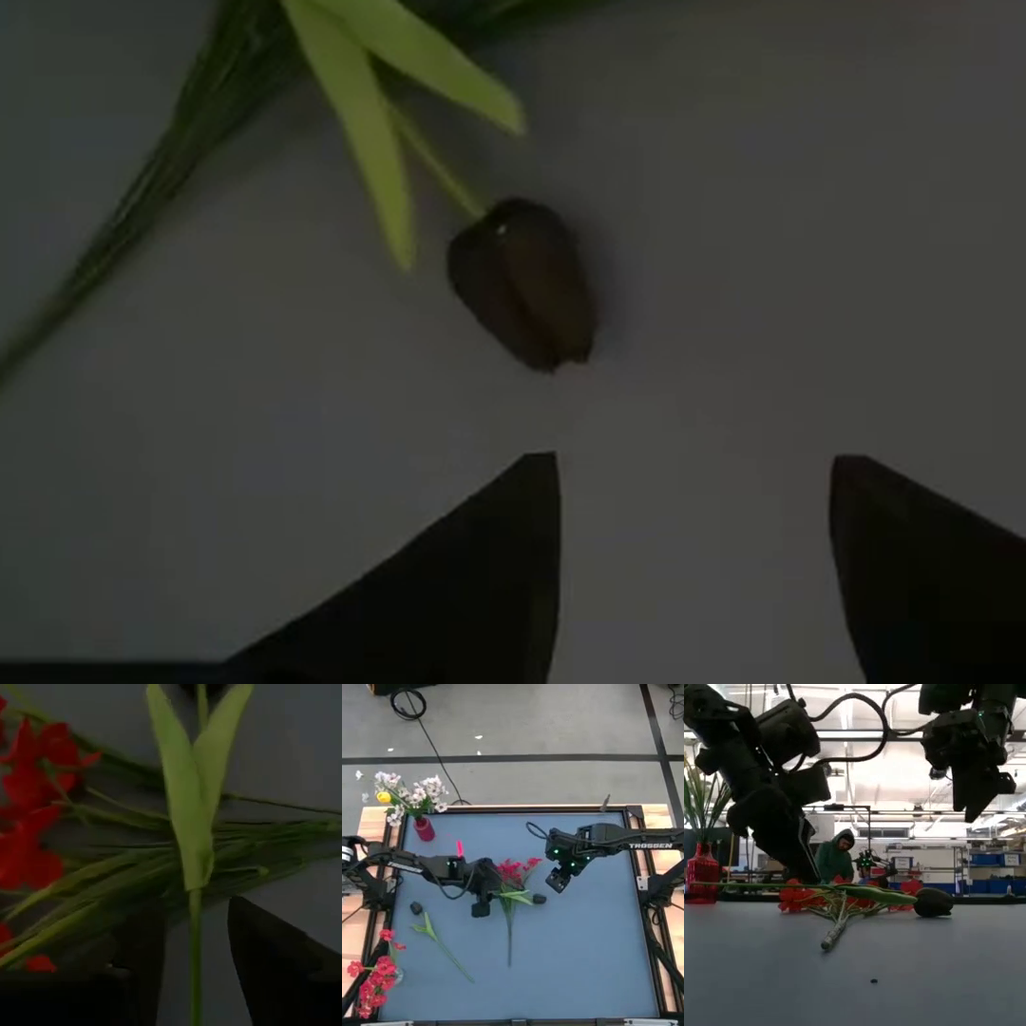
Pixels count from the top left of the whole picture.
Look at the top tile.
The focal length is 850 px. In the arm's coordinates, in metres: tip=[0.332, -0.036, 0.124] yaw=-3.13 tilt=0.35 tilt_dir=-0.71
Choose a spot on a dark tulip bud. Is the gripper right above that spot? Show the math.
Dark tulip bud: pixel (525, 282)
Spot straight below the gripper: (787, 349)
Error right in the image ~ -0.064 m
Error up in the image ~ 0.020 m
Image right, in the arm's axes = (cos(yaw), sin(yaw)) = (cos(-3.13), sin(-3.13)) = (-1.000, -0.012)
Image up, in the arm's axes = (-sin(yaw), cos(yaw)) = (0.012, -1.000)
Move = error right * image right + error up * image up = -0.064 * (-1.000, -0.012) + 0.020 * (0.012, -1.000) = (0.064, -0.019) m
New position = tip + move = (0.332, -0.036) + (0.064, -0.019) = (0.396, -0.055) m
Distance to move = sqrt(0.064**2 + (-0.019)**2) = 0.067 m
Lined up (within 0.02 m)? 0.067 >= 0.02, so no
